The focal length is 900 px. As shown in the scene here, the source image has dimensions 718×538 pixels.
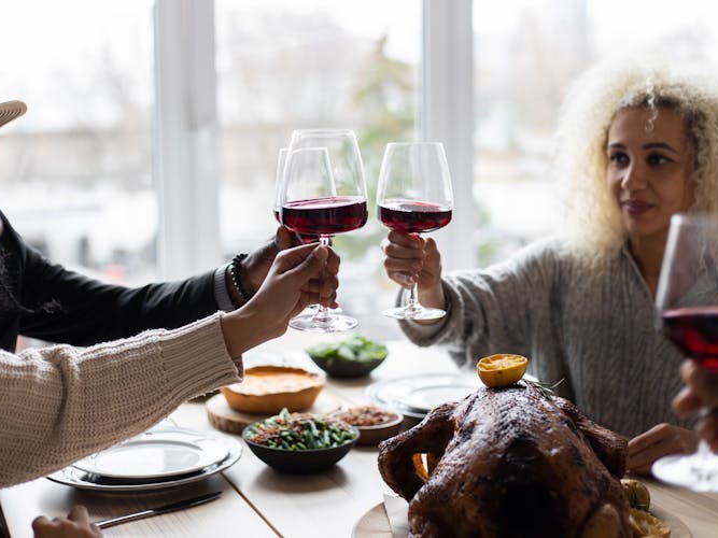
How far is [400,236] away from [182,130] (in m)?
1.65

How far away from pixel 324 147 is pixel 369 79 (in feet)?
6.80

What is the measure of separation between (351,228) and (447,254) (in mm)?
2188

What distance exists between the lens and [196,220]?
3225 millimetres

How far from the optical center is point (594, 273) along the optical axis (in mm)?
2349

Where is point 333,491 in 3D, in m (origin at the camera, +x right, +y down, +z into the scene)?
(-0.04, 0.38, 1.54)

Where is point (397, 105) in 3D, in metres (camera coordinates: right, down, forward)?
(0.15, -0.64, 3.52)

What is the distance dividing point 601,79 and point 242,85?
1393 millimetres

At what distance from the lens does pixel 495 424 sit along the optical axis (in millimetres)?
1199

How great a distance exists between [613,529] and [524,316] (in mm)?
1315

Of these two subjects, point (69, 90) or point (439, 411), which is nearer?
point (439, 411)

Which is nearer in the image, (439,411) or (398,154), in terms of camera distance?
(439,411)

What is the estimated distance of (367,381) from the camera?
2.23m

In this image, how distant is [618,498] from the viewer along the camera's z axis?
1159 mm

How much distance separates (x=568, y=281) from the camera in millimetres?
2399

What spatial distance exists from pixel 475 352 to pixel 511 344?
12cm

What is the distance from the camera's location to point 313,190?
1475 mm

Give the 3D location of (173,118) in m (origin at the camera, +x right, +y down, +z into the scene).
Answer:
(-0.65, -0.53, 3.15)

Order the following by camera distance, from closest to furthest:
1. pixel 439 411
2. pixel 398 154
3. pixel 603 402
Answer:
pixel 439 411, pixel 398 154, pixel 603 402

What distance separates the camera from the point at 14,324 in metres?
1.92

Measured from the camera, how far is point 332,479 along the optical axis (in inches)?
62.8

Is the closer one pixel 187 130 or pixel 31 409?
pixel 31 409

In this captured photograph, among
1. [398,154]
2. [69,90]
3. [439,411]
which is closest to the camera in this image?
[439,411]
